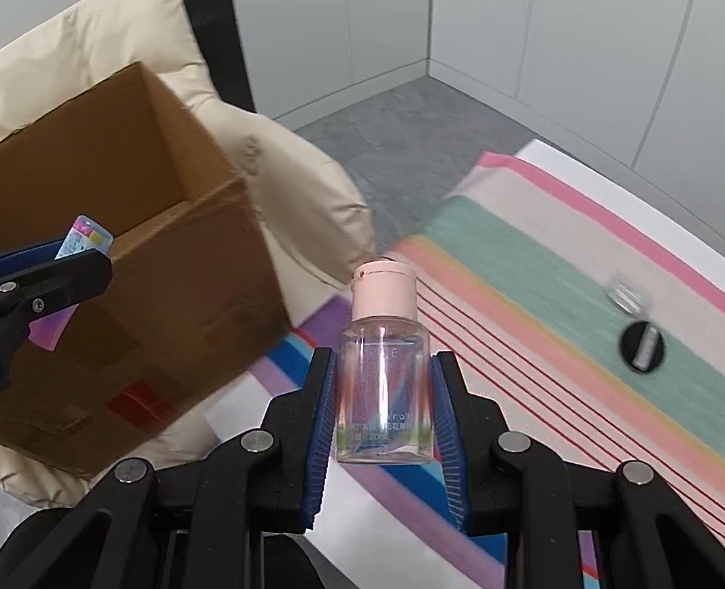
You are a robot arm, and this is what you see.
estimated depth of point [143, 43]: 457 mm
depth of point [308, 480]: 77 mm
point [390, 97]/point [494, 267] closer to camera: Point [494, 267]
greater camera distance (point [183, 317], point [90, 1]): Point [90, 1]
point [515, 317] depth estimate: 374 mm
point [494, 267]–point [515, 317] distance: 59 mm
